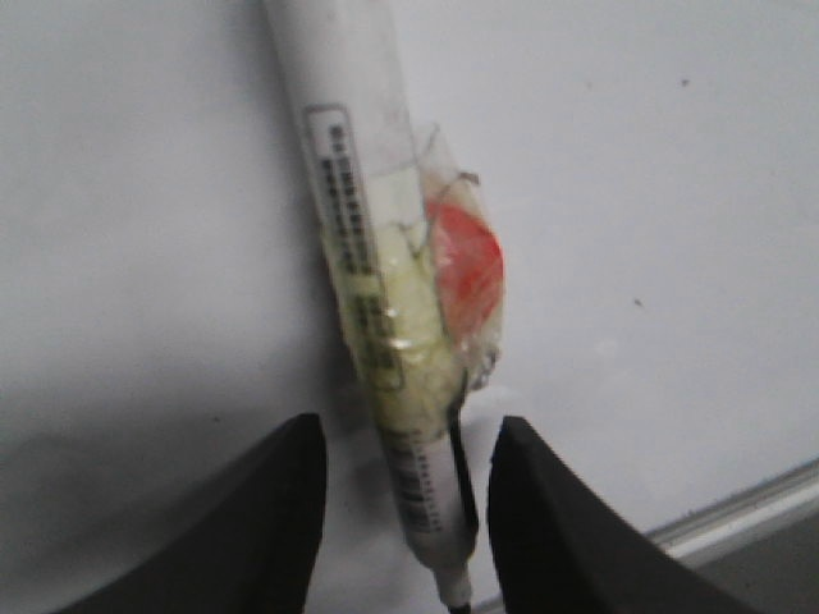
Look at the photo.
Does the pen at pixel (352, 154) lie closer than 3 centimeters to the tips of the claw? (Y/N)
N
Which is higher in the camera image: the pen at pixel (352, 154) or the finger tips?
the pen at pixel (352, 154)
